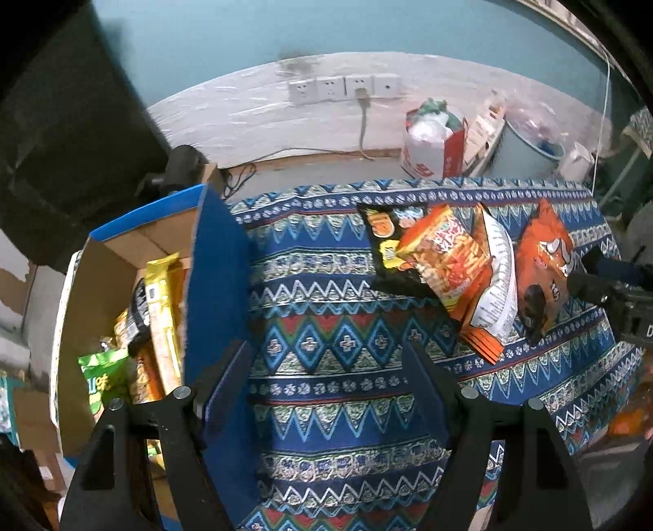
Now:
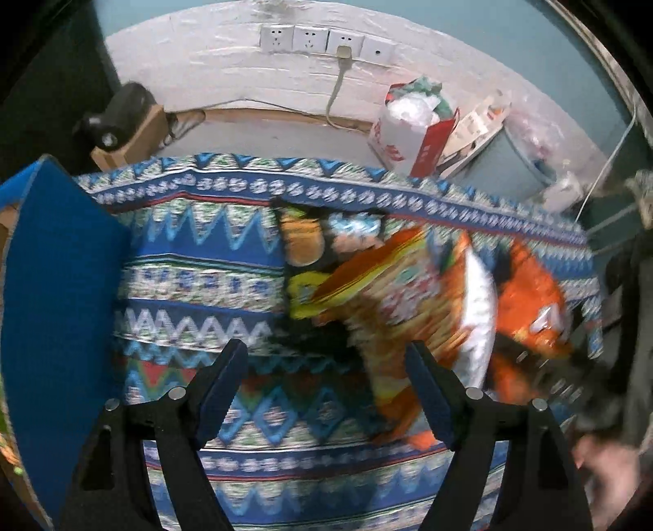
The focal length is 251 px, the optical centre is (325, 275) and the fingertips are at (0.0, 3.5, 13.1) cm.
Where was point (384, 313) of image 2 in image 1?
[437, 248]
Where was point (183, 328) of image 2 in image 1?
[314, 289]
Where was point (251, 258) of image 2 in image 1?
[349, 244]
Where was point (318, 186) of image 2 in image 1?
[380, 196]
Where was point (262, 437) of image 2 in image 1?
[373, 359]
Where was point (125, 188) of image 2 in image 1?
[242, 215]
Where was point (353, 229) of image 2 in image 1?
[408, 215]
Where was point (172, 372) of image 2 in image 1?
[307, 319]
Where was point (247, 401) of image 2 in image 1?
[361, 333]
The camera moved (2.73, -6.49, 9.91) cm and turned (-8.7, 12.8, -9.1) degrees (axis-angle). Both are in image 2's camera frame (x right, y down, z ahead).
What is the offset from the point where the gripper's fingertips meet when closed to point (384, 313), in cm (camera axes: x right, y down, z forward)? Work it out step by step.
In image 1: (437, 248)
Lens distortion: small
Without the rotation = (437, 248) rotated by (8.7, -12.8, 9.1) degrees = (382, 225)
Disparity in y = 225 - 313 = -88 px
Pixels from centre = 225 - 275 = -50 px
Depth = (focal length × move down - pixels from centre × move ahead) / disparity = (251 × (-6.49) - (-50) × 9.91) / (-88) = (-1628.99 - (-495.5)) / (-88) = -1133.49 / (-88) = 12.9 cm
Right of the camera = (x - centre x) × depth / focal length = (384 - 325) × 12.9 / 251 = 3.0 cm
Down from the camera = (y - centre y) × depth / focal length = (313 - 275) × 12.9 / 251 = 2.0 cm
Offset = (right, down, depth) - fingertips = (3.0, 2.0, 12.9) - (0.0, 3.5, 13.1) = (3.0, -1.5, -0.2) cm
Between the fingers? maybe
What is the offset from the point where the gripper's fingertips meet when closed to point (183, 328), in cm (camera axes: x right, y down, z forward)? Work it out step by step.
In image 1: (314, 289)
Lens distortion: too large to triangulate
Depth ≈ 14.5 cm
Right of the camera ≈ -9.4 cm
Down from the camera ≈ 3.5 cm
Offset = (right, down, depth) - fingertips = (-9.4, 3.5, 14.5) - (0.0, 3.5, 13.1) = (-9.4, 0.0, 1.4) cm
Between the fingers? no
